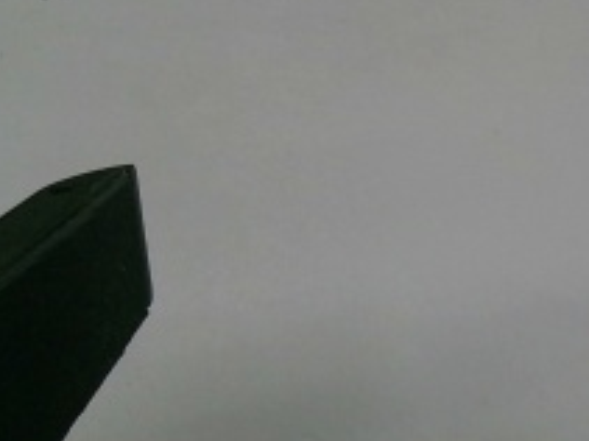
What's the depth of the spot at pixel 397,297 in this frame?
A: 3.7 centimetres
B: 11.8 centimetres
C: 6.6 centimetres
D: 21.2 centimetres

D: 21.2 centimetres

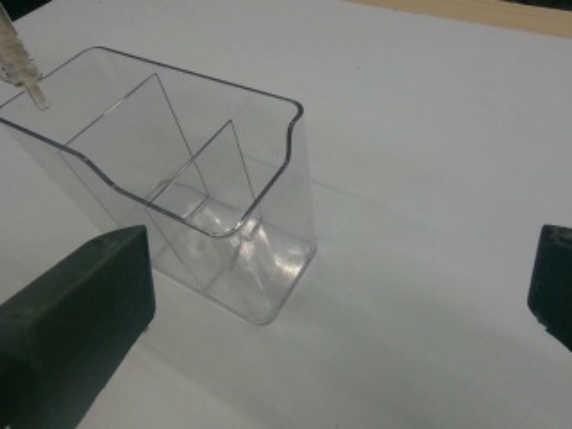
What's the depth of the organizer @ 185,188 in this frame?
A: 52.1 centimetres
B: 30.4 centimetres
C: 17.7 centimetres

C: 17.7 centimetres

